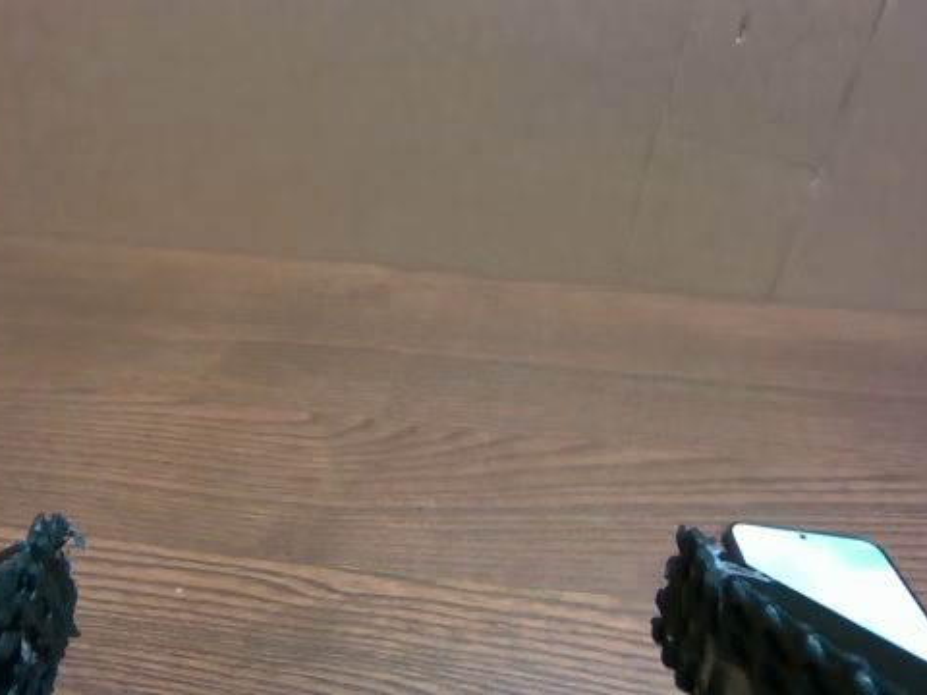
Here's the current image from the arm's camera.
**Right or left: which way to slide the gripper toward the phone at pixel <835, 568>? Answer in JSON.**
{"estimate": "right"}

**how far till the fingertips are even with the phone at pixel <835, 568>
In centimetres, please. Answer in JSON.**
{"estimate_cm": 15.8}

